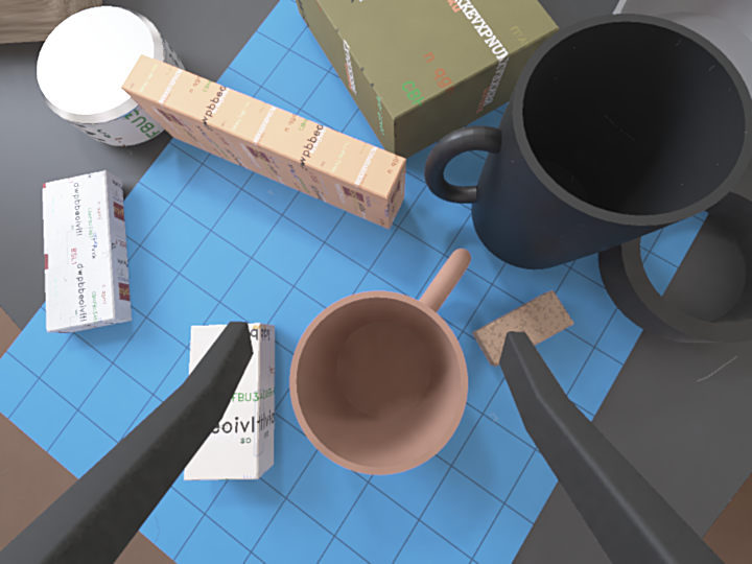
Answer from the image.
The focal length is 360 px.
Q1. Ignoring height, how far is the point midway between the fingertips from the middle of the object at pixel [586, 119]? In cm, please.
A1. 12 cm

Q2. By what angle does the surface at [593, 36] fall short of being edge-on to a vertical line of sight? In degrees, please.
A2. 1 degree

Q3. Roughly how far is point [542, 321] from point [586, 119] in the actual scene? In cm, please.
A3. 11 cm

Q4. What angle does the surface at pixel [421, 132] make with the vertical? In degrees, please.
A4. 0 degrees

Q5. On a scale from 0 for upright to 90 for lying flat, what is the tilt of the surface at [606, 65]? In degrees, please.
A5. 2 degrees

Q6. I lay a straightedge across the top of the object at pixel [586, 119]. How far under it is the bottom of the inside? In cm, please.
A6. 10 cm

